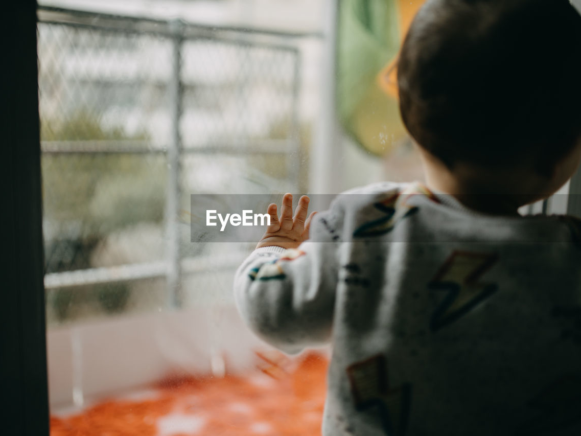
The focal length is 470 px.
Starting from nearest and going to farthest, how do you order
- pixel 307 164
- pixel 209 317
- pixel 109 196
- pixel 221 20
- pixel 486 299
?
pixel 486 299
pixel 307 164
pixel 221 20
pixel 209 317
pixel 109 196

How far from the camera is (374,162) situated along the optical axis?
0.80 metres

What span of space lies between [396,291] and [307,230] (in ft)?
0.62

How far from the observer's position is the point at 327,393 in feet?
1.60

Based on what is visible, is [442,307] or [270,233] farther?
[270,233]

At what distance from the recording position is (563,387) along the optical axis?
441 millimetres

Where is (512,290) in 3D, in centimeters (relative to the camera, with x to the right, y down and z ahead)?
(21, 7, 44)

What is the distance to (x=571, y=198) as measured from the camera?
730mm

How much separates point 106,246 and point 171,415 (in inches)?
27.6

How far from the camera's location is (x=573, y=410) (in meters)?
0.45

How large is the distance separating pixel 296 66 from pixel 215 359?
2.32 ft

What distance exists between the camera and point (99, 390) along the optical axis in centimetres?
109

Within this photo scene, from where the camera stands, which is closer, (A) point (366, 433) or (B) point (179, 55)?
(A) point (366, 433)

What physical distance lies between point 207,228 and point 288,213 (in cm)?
16

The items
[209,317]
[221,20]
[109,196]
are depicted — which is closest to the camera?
[221,20]

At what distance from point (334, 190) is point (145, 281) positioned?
26.0 inches

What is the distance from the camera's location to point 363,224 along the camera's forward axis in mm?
467

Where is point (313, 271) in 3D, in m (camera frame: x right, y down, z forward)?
(0.02, 0.05, 0.47)

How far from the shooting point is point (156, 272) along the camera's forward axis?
117cm

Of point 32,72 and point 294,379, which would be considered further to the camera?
point 294,379

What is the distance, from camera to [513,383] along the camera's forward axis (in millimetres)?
438

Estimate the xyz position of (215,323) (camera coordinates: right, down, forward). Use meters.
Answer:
(-0.19, 0.27, 1.19)

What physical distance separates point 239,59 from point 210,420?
89 cm
